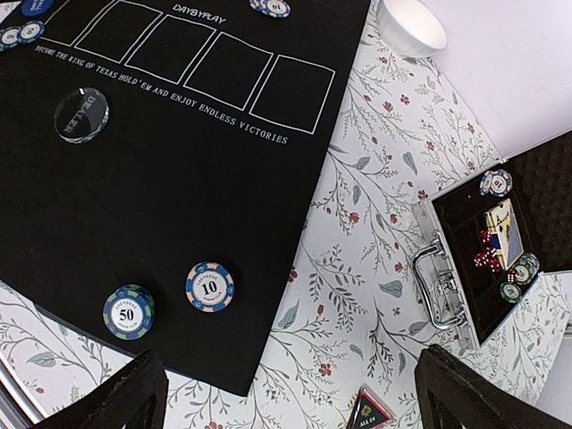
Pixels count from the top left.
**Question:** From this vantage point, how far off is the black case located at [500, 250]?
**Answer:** 355 millimetres

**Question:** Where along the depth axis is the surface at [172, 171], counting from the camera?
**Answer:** 266 millimetres

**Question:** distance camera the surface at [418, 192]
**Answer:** 355 millimetres

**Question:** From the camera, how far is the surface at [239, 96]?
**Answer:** 304 millimetres

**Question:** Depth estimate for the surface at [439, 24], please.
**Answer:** 376 millimetres

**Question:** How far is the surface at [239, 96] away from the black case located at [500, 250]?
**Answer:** 397 millimetres

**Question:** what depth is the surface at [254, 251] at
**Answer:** 271 millimetres

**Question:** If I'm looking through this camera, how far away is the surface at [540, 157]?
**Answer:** 332 millimetres

